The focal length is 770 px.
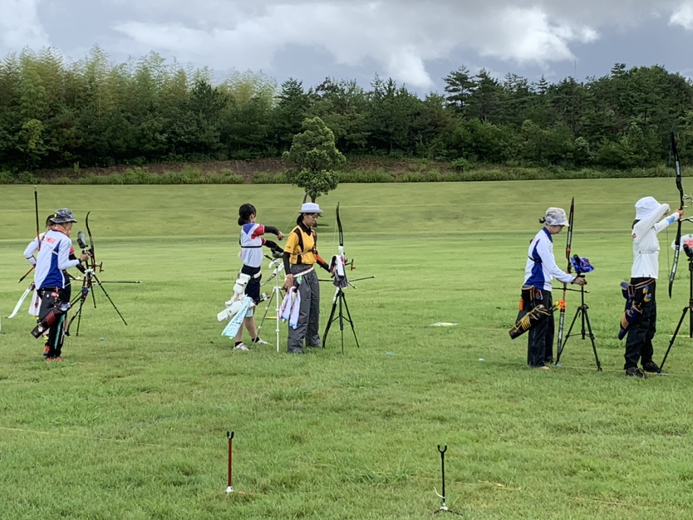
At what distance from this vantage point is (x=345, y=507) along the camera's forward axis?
5.31 m

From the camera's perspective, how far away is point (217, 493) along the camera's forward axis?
554 centimetres

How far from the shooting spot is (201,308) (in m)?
16.3

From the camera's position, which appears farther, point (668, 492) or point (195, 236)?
point (195, 236)

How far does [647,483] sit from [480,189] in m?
69.5

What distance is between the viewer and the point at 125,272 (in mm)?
25047

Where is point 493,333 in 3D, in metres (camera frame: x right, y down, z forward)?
(2.44, 1.22, 12.88)

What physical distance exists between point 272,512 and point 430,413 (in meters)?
2.77

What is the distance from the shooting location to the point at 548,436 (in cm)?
686

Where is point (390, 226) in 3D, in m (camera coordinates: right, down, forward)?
(3.34, -2.53, 58.12)

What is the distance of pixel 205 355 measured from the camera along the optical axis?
1118 cm

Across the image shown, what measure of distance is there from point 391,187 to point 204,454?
232 feet

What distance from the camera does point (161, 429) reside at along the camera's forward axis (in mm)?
7219

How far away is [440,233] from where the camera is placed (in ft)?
169

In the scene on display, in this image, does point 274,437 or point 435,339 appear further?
point 435,339

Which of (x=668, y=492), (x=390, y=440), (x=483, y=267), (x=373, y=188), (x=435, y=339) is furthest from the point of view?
(x=373, y=188)

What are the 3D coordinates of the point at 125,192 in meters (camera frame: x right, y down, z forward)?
(-20.89, -6.39, 73.06)

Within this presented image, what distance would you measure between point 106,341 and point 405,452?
24.3 feet

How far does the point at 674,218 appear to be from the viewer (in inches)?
357

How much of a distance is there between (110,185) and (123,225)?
2102cm

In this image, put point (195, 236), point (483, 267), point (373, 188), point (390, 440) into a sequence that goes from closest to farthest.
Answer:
point (390, 440), point (483, 267), point (195, 236), point (373, 188)

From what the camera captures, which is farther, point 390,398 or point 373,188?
point 373,188

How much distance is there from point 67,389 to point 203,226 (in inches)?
1949
